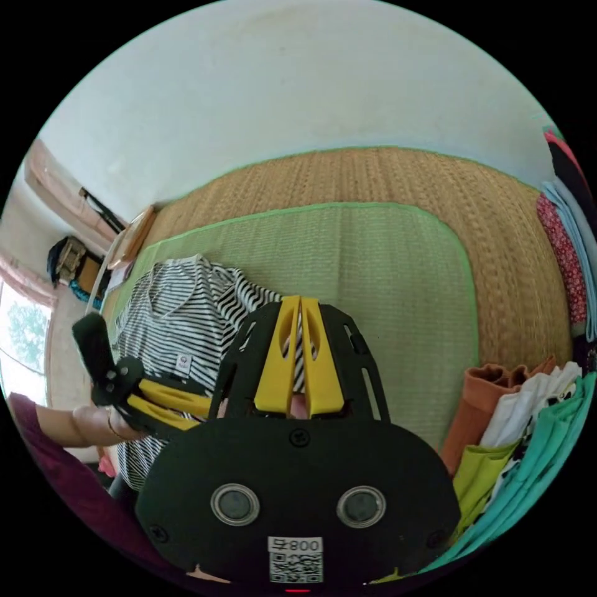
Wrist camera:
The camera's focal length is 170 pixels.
### Compute the norm of the vector from the point at (318, 284) to the point at (443, 354).
1: 104.8 centimeters 2: 22.9 centimeters 3: 38.1 centimeters 4: 63.1 centimeters
2

### Work out how far the point at (314, 155) is from the camera's viewpoint.
1: 136.1 centimeters 2: 45.0 centimeters 3: 25.9 centimeters 4: 78.3 centimeters
2

### Tell me the distance from the viewpoint to the point at (192, 267).
1: 19.2 centimeters 2: 41.8 centimeters
2

### Work out how far the point at (443, 354) is from the camera's viewpoint.
1: 19.8 centimeters 2: 11.5 centimeters 3: 34.4 centimeters 4: 59.5 centimeters
1

### From the point at (339, 175), how far is the point at (192, 267)?
1: 28.4 centimeters 2: 47.0 centimeters 3: 17.2 centimeters
2

